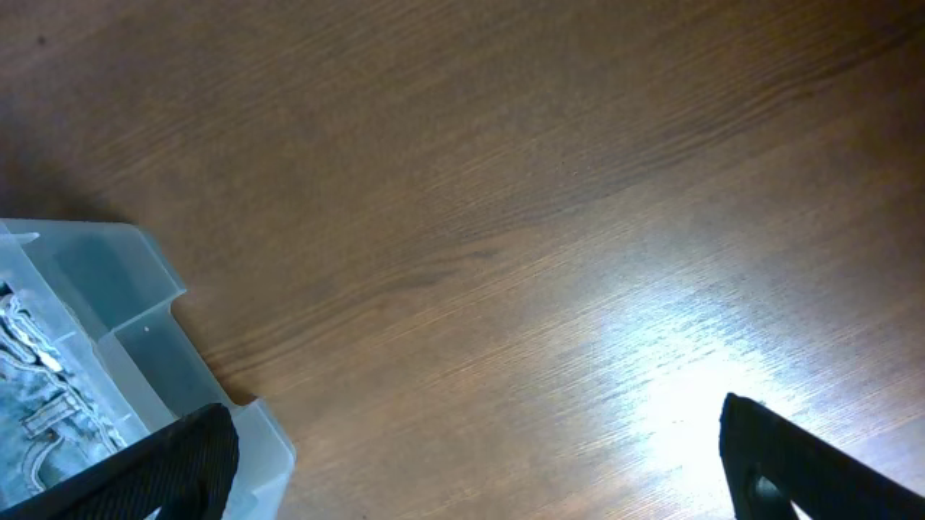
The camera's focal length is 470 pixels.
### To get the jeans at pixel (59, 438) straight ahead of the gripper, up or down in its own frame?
down

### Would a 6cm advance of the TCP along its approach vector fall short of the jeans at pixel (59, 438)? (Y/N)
Y

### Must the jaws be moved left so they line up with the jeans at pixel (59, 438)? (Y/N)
Y

